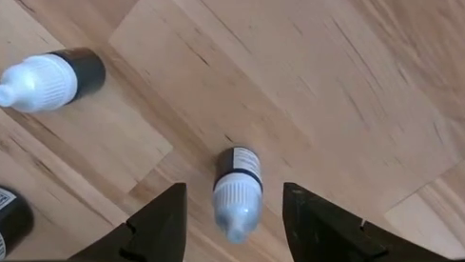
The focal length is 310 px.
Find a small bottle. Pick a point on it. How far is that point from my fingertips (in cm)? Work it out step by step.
Where the fingertips would meet: pixel (238, 194), depth ~ 10.9 cm
Small bottle: pixel (56, 75), depth ~ 9.6 cm
Ahead = object depth - fingertip depth = 9.6 - 10.9 = -1.3 cm
Right of the fingertips ~ -5.8 cm
Down from the fingertips ~ -3.9 cm
Distance = sqrt(ahead**2 + right**2 + down**2) = sqrt((-1.3)**2 + (-5.8)**2 + (-3.9)**2) = 7.1 cm
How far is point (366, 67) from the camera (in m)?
0.117
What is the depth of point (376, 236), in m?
0.066
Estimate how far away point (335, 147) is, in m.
0.129
